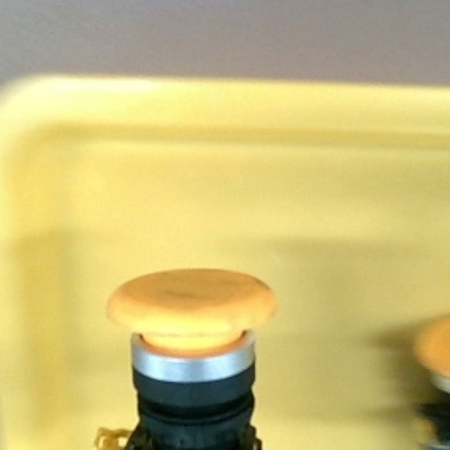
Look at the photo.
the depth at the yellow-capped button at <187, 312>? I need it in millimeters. About 137 millimeters.
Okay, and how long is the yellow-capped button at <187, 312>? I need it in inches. About 1.5 inches.
